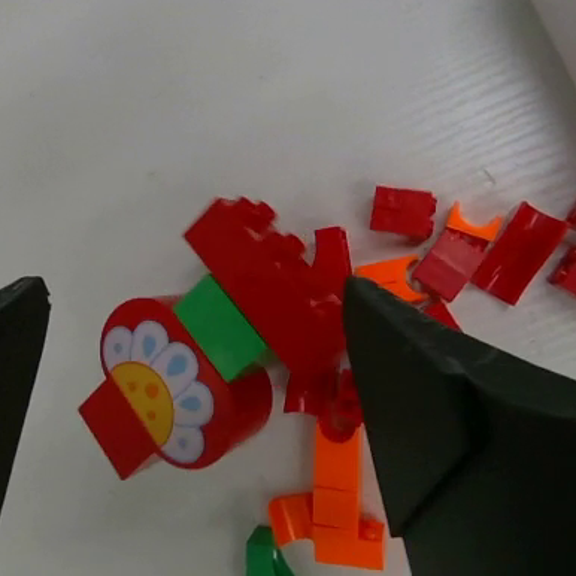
How far do I need to slide sideways to line up with the green lego seen at x=211, y=315?
Right by 5 mm
Please estimate how far the green lego seen at x=211, y=315 lies ahead of the gripper tips along its pointing axis.
A) 34 mm
B) 17 mm
B
